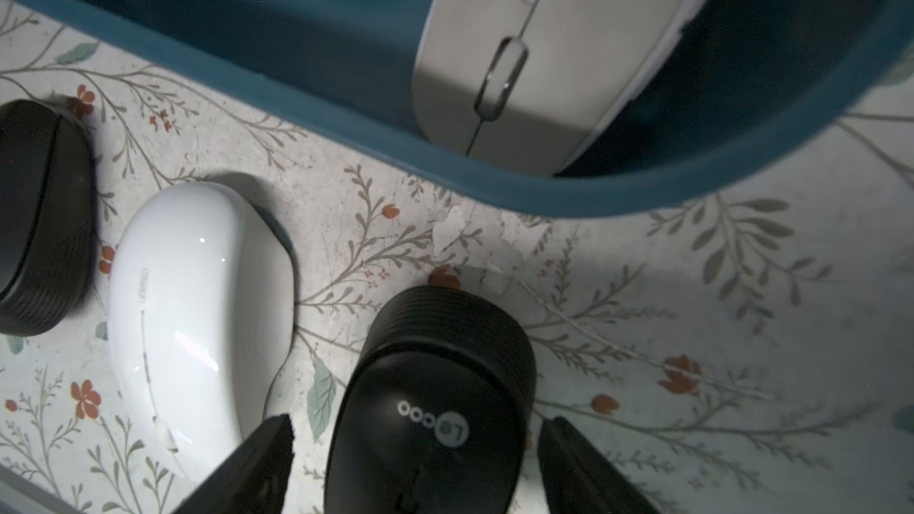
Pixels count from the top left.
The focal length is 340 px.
Would the hand remain short of the ribbed white mouse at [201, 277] following a 2 cm forward move along its axis? Reply YES or NO. YES.
how far left right up down to get on the ribbed white mouse Left by 7.7 cm / up by 2.6 cm.
